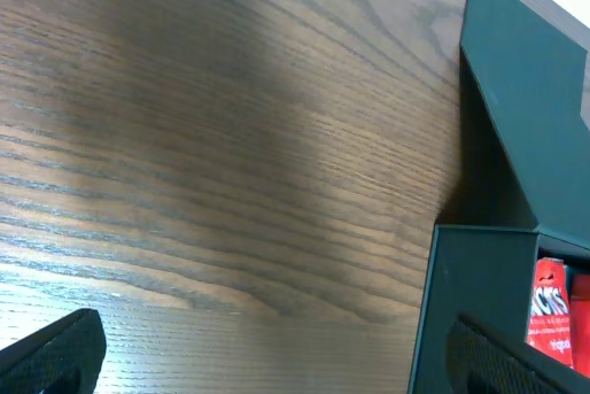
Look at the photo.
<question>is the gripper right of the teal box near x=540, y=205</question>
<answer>No.</answer>
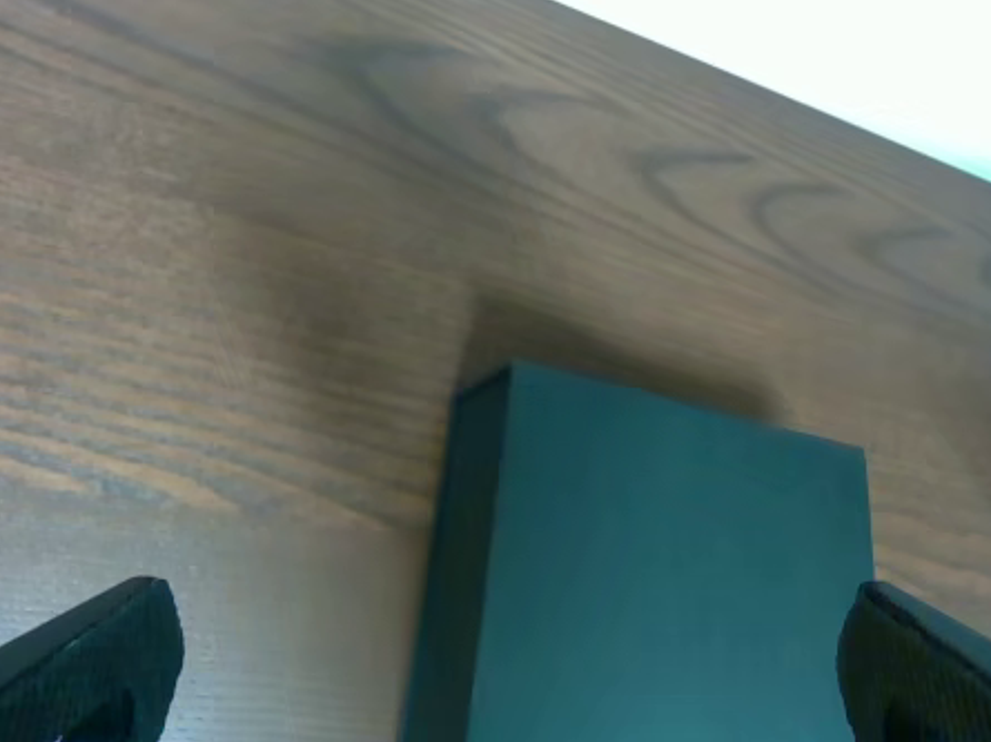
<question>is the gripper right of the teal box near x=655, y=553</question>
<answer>No.</answer>
